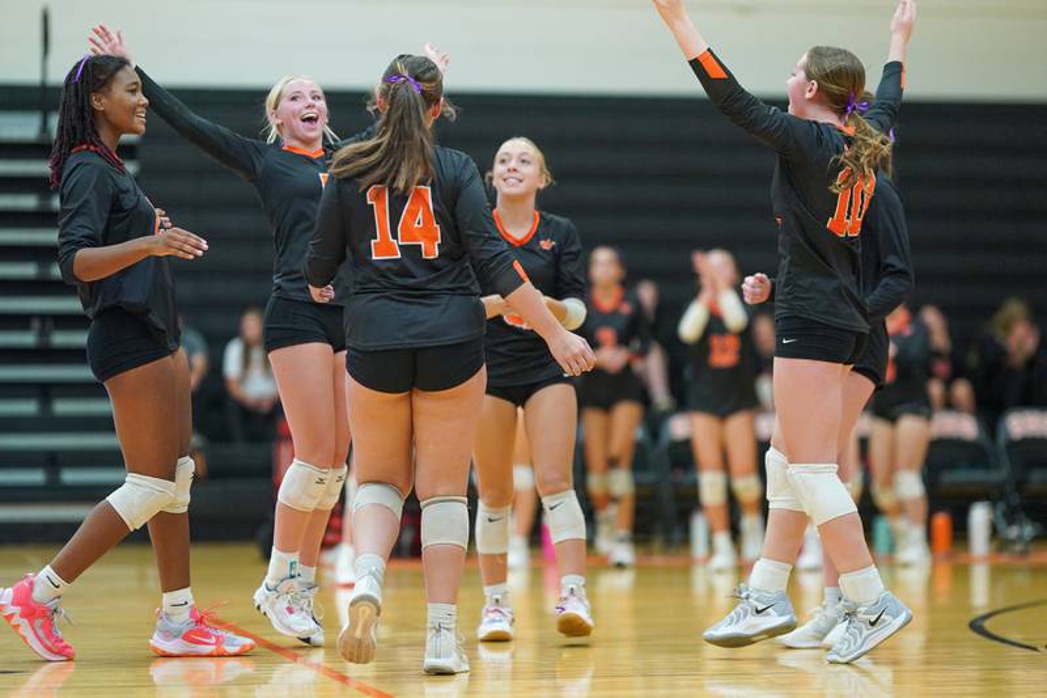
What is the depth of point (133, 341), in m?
8.500
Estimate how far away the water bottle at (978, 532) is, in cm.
1840.6
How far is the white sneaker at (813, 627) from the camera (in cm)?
935.9
